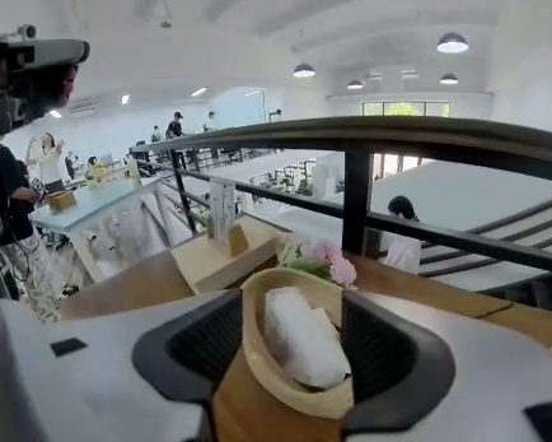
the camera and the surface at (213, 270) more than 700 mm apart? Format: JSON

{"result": false}

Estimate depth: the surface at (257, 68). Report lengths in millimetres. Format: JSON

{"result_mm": 4117}

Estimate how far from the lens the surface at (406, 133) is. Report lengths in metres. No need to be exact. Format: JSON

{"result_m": 0.26}

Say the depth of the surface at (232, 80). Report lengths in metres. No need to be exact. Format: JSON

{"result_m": 4.07}

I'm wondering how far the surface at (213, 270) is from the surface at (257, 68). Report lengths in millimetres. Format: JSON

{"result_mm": 5549}

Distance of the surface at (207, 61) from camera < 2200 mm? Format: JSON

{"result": false}

